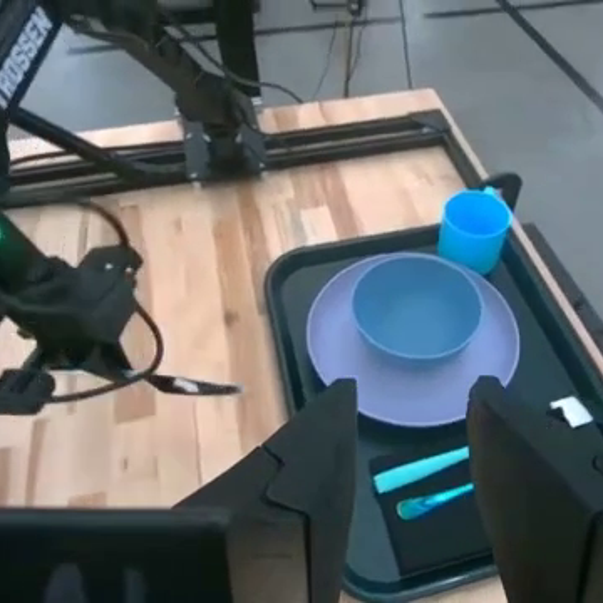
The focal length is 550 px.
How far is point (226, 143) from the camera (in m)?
0.837
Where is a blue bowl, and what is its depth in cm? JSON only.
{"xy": [416, 302], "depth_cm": 65.8}
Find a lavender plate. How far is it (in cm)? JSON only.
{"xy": [412, 396], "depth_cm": 61.6}
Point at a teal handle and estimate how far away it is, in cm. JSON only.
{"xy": [401, 476], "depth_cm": 55.6}
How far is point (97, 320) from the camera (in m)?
0.444
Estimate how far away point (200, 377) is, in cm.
64.2
